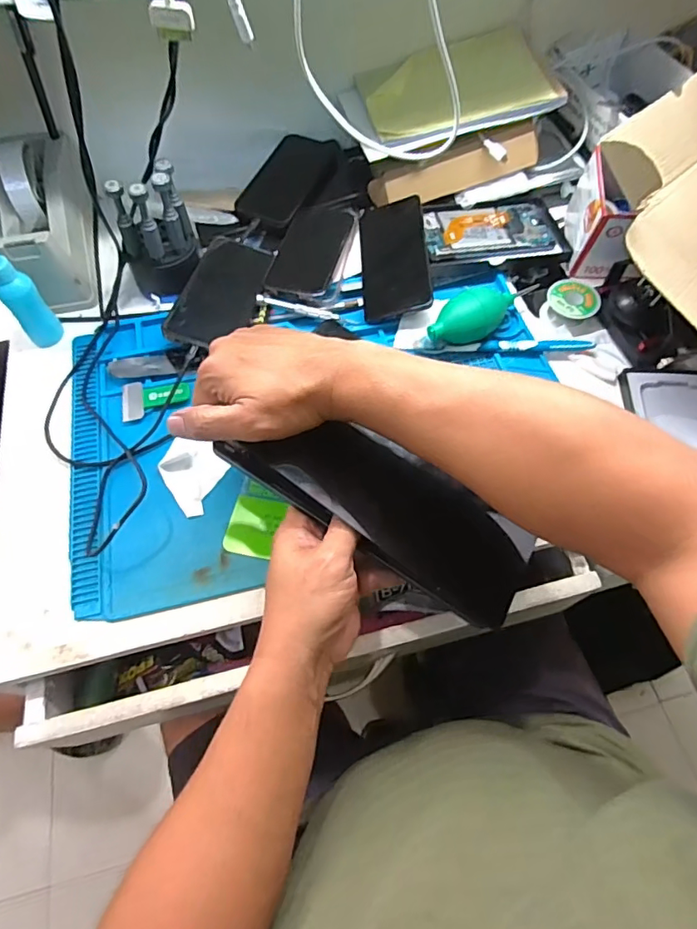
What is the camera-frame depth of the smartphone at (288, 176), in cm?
64.6
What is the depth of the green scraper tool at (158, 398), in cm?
50.2
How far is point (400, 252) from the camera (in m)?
0.567
